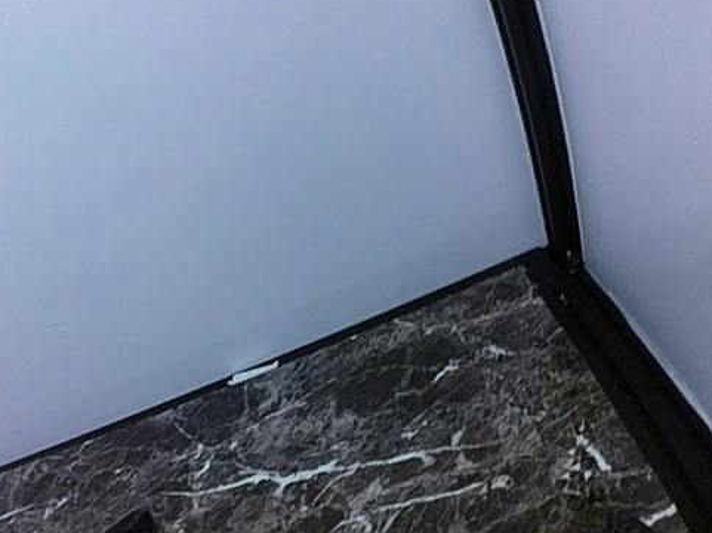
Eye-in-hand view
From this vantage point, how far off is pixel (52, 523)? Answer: ~47.0 centimetres
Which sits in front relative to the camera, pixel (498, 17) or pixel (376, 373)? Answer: pixel (498, 17)
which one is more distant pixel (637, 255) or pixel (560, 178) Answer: pixel (560, 178)
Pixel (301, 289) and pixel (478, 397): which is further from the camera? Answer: pixel (301, 289)
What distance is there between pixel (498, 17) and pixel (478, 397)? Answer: ~33.1 centimetres
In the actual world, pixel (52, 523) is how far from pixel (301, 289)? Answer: ~41.2 centimetres
